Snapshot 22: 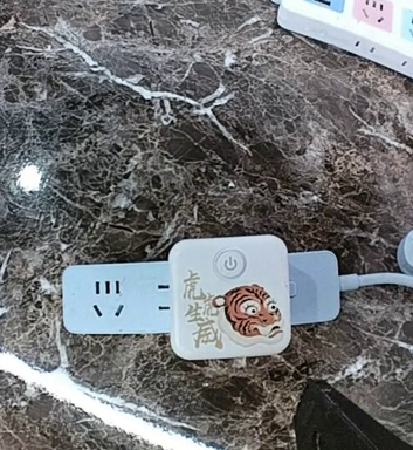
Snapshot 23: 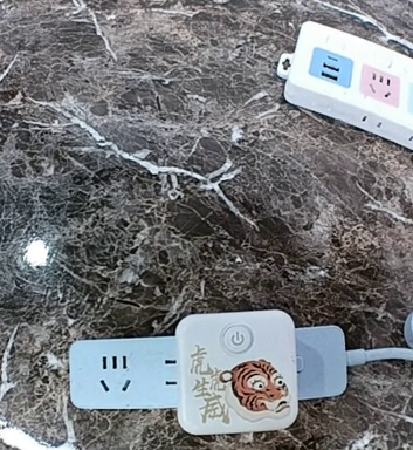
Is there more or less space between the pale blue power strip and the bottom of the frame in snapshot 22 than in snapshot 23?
more
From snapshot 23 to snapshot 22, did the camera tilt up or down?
down
